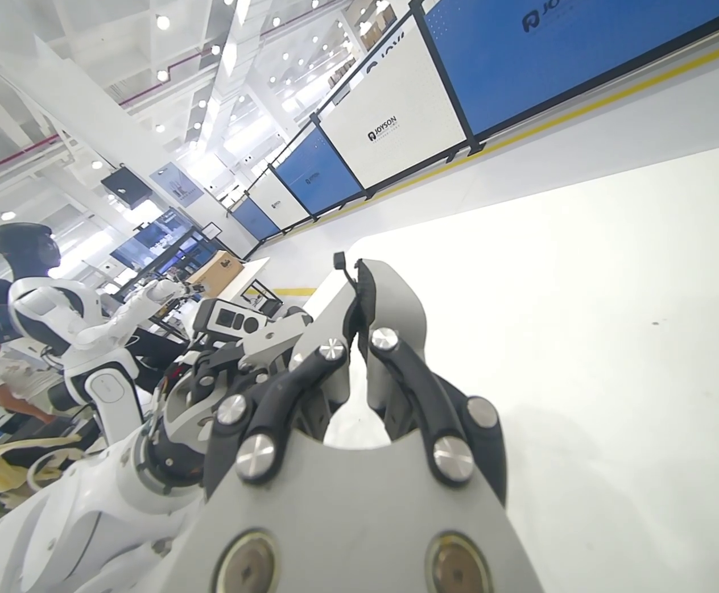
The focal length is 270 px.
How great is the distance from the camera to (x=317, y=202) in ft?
12.64

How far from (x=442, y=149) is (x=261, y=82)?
4.20 m

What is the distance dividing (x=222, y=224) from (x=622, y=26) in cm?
562.3

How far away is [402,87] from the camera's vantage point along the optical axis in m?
2.16

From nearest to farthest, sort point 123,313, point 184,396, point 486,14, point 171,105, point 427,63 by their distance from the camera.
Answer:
1. point 184,396
2. point 123,313
3. point 486,14
4. point 427,63
5. point 171,105

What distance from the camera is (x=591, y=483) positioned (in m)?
0.17

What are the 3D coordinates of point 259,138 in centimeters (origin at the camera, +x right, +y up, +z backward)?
(-198.5, 320.6, -502.9)

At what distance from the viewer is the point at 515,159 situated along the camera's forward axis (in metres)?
1.70

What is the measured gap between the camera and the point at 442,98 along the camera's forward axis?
6.779ft

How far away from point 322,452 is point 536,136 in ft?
7.75

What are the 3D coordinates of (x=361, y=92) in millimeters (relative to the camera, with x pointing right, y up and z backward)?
(38, 1978, -2375)

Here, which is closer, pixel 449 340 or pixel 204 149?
pixel 449 340

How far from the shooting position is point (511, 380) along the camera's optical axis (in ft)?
0.76

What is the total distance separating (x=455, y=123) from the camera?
7.094 feet

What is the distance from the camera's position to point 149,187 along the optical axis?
395.4 centimetres

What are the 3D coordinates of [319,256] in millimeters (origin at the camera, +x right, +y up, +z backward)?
(-401, 448, -2822)

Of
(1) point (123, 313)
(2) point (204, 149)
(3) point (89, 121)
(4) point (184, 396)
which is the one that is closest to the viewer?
(4) point (184, 396)

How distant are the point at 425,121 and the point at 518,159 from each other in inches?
40.20

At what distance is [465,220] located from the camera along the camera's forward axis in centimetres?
43.8

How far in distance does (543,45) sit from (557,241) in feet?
7.22

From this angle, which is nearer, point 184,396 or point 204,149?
point 184,396

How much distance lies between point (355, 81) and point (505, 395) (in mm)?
3018

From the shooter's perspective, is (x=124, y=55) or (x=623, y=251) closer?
(x=623, y=251)
